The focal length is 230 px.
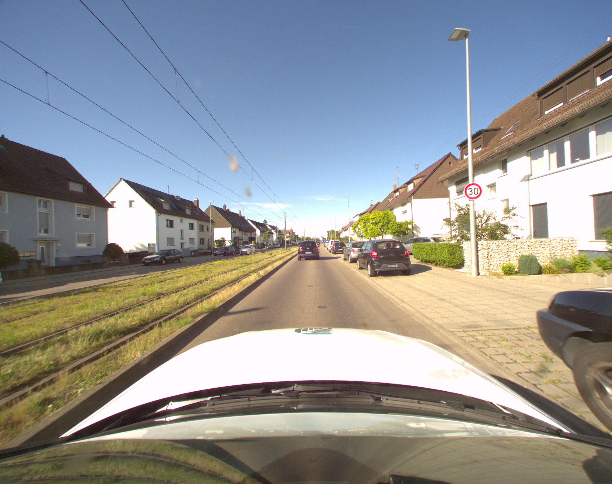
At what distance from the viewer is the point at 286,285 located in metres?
8.09

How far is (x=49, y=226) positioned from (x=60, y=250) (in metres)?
2.18

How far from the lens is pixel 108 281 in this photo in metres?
11.0

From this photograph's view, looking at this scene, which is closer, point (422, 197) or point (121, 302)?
point (121, 302)

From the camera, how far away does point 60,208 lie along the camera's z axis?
819 inches

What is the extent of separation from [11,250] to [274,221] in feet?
105

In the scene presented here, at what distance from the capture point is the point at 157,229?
3354 cm

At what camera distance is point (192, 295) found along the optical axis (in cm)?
651

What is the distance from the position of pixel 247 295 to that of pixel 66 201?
2587 centimetres

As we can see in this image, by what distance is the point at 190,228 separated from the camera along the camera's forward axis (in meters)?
43.5

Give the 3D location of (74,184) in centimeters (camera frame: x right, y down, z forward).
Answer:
(-2361, -550, 2291)

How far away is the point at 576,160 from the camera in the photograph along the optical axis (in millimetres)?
10366

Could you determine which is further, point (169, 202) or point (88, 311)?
point (169, 202)

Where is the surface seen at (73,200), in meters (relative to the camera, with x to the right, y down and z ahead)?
(-22.28, -3.68, 21.52)

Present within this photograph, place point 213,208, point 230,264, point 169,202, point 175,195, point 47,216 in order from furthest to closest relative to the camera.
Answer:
point 213,208, point 175,195, point 169,202, point 47,216, point 230,264

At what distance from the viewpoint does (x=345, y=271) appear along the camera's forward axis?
1147cm

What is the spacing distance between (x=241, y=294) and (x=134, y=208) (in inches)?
1409

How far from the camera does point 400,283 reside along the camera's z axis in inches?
305

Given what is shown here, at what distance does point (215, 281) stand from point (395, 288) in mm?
6583

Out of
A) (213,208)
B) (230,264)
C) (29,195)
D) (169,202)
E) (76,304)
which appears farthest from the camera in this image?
(213,208)

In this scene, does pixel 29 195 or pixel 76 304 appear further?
pixel 29 195

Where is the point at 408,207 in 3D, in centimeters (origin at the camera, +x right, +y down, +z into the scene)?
(1229, -408, 2877)

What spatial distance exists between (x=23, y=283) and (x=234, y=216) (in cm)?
6490
